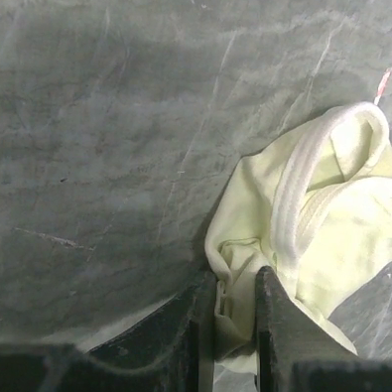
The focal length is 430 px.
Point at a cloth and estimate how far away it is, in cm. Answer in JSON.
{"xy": [332, 208], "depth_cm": 15.7}
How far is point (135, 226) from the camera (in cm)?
12.5
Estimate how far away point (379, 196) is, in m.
0.160
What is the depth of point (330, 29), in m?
0.126
